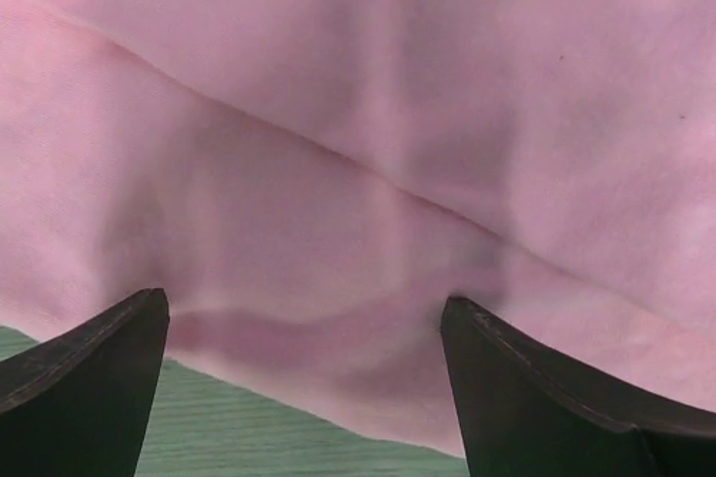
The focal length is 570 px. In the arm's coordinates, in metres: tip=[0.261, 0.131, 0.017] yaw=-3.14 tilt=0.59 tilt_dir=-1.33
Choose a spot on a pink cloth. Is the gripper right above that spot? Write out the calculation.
Pink cloth: at (314, 117)
Spot straight below the gripper: (304, 303)
Offset right in the picture ≈ 0.002 m
Offset up in the picture ≈ 0.050 m
Picture right, in the arm's axes = (cos(yaw), sin(yaw)) = (cos(-3.14), sin(-3.14)) = (-1.000, -0.002)
Picture up, in the arm's axes = (-sin(yaw), cos(yaw)) = (0.002, -1.000)
Move = offset right × picture right + offset up × picture up = 0.002 × (-1.000, -0.002) + 0.050 × (0.002, -1.000) = (-0.002, -0.050) m
New position = tip + move = (0.261, 0.131) + (-0.002, -0.050) = (0.259, 0.081) m
Distance to move = √((-0.002)² + (-0.050)²) = 0.050 m
Lined up (within 0.02 m)? 0.050 ≥ 0.02, so no
